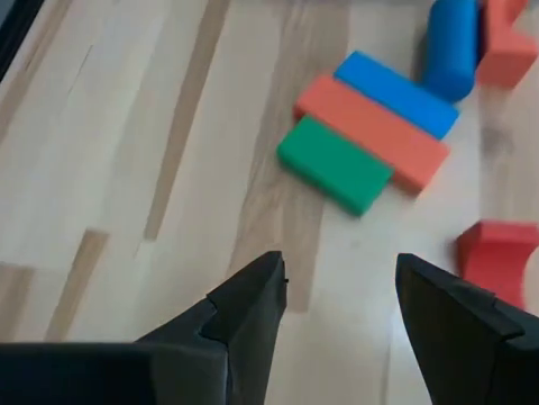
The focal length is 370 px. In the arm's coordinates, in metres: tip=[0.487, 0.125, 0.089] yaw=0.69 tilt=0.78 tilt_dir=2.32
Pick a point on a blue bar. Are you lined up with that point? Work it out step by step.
Blue bar: pixel (398, 92)
Spot straight below the gripper: (336, 307)
Error right in the image ≈ 0.039 m
Error up in the image ≈ 0.120 m
Image right, in the arm's axes = (cos(yaw), sin(yaw)) = (cos(0.69), sin(0.69)) = (0.771, 0.637)
Image up, in the arm's axes = (-sin(yaw), cos(yaw)) = (-0.637, 0.771)
Move = error right × image right + error up × image up = 0.039 × (0.771, 0.637) + 0.120 × (-0.637, 0.771) = (-0.046, 0.117) m
Target = tip + move = (0.487, 0.125) + (-0.046, 0.117) = (0.441, 0.242) m
Length of the move = √((-0.046)² + 0.117²) = 0.126 m
Lined up (within 0.02 m)? 0.126 ≥ 0.02, so no
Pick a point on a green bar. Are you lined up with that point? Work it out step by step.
Green bar: pixel (334, 167)
Spot straight below the gripper: (336, 307)
Error right in the image ≈ 0.000 m
Error up in the image ≈ 0.072 m
Image right, in the arm's axes = (cos(yaw), sin(yaw)) = (cos(0.69), sin(0.69)) = (0.771, 0.637)
Image up, in the arm's axes = (-sin(yaw), cos(yaw)) = (-0.637, 0.771)
Move = error right × image right + error up × image up = 0.000 × (0.771, 0.637) + 0.072 × (-0.637, 0.771) = (-0.046, 0.056) m
Target = tip + move = (0.487, 0.125) + (-0.046, 0.056) = (0.441, 0.181) m
Length of the move = √((-0.046)² + 0.056²) = 0.072 m
Lined up (within 0.02 m)? 0.072 ≥ 0.02, so no
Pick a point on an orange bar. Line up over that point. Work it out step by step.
Orange bar: pixel (374, 127)
Spot straight below the gripper: (336, 307)
Error right in the image ≈ 0.023 m
Error up in the image ≈ 0.096 m
Image right, in the arm's axes = (cos(yaw), sin(yaw)) = (cos(0.69), sin(0.69)) = (0.771, 0.637)
Image up, in the arm's axes = (-sin(yaw), cos(yaw)) = (-0.637, 0.771)
Move = error right × image right + error up × image up = 0.023 × (0.771, 0.637) + 0.096 × (-0.637, 0.771) = (-0.043, 0.089) m
Target = tip + move = (0.487, 0.125) + (-0.043, 0.089) = (0.444, 0.214) m
Length of the move = √((-0.043)² + 0.089²) = 0.099 m
Lined up to begin with (within 0.02 m)? 0.099 ≥ 0.02, so no
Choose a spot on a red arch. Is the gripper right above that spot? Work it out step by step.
Red arch: pixel (499, 258)
Spot straight below the gripper: (336, 307)
Error right in the image ≈ 0.078 m
Error up in the image ≈ 0.020 m
Image right, in the arm's axes = (cos(yaw), sin(yaw)) = (cos(0.69), sin(0.69)) = (0.771, 0.637)
Image up, in the arm's axes = (-sin(yaw), cos(yaw)) = (-0.637, 0.771)
Move = error right × image right + error up × image up = 0.078 × (0.771, 0.637) + 0.020 × (-0.637, 0.771) = (0.047, 0.065) m
Target = tip + move = (0.487, 0.125) + (0.047, 0.065) = (0.534, 0.190) m
Length of the move = √(0.047² + 0.065²) = 0.080 m
Lined up (within 0.02 m)? 0.080 ≥ 0.02, so no
